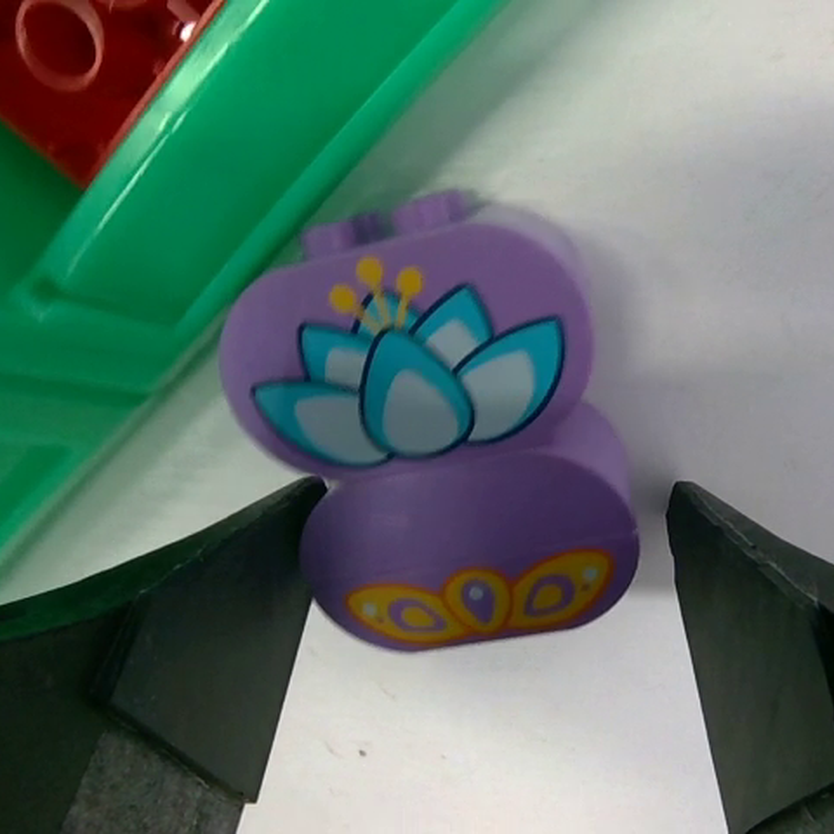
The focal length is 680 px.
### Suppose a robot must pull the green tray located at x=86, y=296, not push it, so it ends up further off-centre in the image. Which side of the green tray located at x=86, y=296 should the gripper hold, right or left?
Left

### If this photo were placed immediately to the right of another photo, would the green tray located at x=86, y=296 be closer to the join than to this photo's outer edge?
Yes

